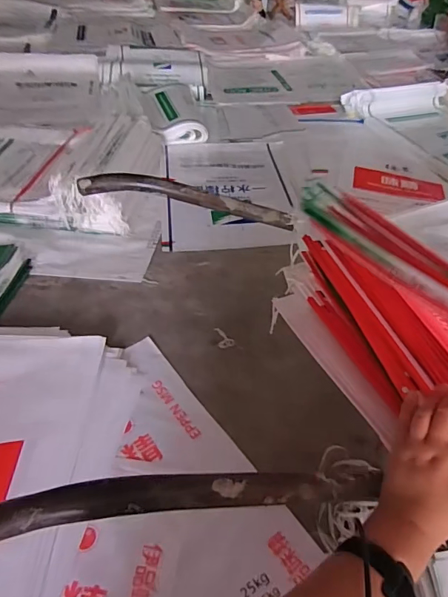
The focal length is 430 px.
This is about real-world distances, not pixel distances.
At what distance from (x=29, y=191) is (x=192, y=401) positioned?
93.6 cm

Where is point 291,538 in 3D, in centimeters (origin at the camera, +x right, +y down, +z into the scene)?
(12.6, 44.2, 77.3)

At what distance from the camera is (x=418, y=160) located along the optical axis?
1.857 m

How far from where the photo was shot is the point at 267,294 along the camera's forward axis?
123.0cm

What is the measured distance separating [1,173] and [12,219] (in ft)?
0.629

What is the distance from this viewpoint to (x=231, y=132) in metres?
2.139

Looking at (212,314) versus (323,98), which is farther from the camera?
(323,98)

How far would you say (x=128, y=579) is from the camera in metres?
0.738

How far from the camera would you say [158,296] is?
1.252 metres

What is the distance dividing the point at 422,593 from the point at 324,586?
0.463m

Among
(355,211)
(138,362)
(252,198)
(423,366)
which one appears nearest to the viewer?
(423,366)

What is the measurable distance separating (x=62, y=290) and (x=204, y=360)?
0.471 m

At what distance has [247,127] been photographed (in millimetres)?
2139

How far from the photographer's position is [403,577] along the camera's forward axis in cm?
36.7

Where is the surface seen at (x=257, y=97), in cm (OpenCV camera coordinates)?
(20.4, -117.0, 251.7)

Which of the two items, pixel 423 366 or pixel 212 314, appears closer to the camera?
pixel 423 366

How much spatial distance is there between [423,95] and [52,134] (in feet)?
6.149

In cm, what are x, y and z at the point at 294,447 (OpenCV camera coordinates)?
(15.4, 32.2, 91.1)

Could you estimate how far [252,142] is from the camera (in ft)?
6.590

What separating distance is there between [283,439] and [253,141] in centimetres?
151.1

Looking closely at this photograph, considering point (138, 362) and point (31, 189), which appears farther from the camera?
point (31, 189)

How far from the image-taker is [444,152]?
188.9 centimetres

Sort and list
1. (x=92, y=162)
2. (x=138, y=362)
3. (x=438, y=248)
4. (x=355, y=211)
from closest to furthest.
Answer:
1. (x=355, y=211)
2. (x=438, y=248)
3. (x=138, y=362)
4. (x=92, y=162)
